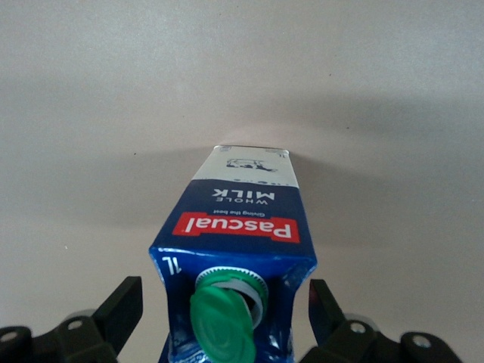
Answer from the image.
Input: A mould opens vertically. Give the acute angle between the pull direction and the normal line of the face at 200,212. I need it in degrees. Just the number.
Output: 90
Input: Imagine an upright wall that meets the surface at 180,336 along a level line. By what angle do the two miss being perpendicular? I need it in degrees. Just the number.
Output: 13
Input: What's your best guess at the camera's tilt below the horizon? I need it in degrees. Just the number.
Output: 69
